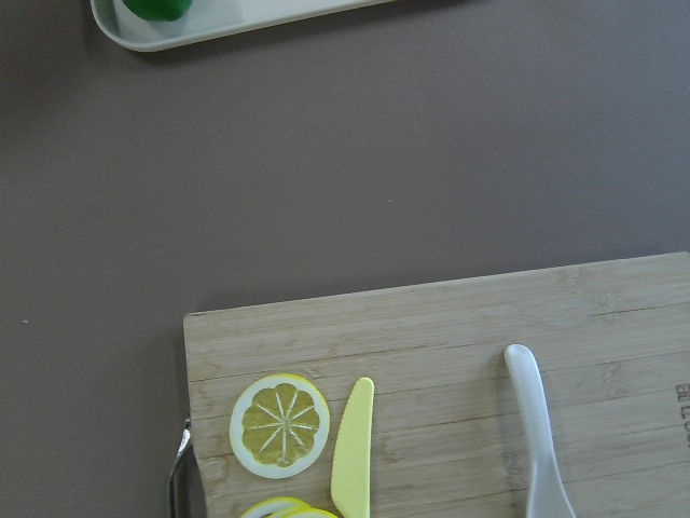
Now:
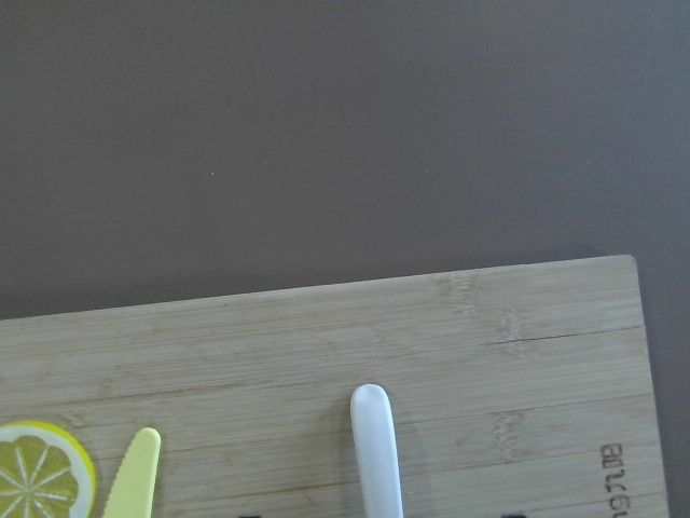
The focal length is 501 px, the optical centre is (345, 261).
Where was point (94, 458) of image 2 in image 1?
[327, 399]
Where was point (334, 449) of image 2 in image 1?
[492, 391]
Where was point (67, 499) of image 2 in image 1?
[312, 428]
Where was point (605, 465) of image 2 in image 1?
[679, 399]
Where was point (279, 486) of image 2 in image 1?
[456, 417]
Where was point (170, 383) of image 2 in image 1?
[377, 346]
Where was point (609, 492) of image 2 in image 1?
[684, 418]
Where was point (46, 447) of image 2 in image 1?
[296, 391]
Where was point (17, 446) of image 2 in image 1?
[276, 391]
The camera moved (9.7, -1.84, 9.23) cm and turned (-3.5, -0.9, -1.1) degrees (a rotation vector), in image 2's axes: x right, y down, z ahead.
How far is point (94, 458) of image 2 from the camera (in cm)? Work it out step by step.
In image 1: (327, 399)
Lens distortion: small
Without the rotation = (327, 399) rotated by (3.5, 0.9, 1.1) degrees = (333, 366)
Shift in x = 333 - 94 = 239 px
Pixels from centre = 333 - 345 = -12 px
Depth = (focal length × move right - pixels from centre × move ahead) / shift = (501 × 9.7 - (-12) × 9.23) / 239 = (4859.7 - (-110.76)) / 239 = 4970.46 / 239 = 20.8 cm
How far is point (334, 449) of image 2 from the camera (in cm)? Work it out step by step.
In image 1: (492, 391)
Lens distortion: small
Without the rotation = (492, 391) rotated by (3.5, 0.9, 1.1) degrees = (496, 362)
Shift in x = 496 - 334 = 162 px
Pixels from centre = 496 - 345 = 151 px
Depth = (focal length × move right - pixels from centre × move ahead) / shift = (501 × 9.7 - 151 × 9.23) / 162 = (4859.7 - 1393.73) / 162 = 3465.97 / 162 = 21.4 cm
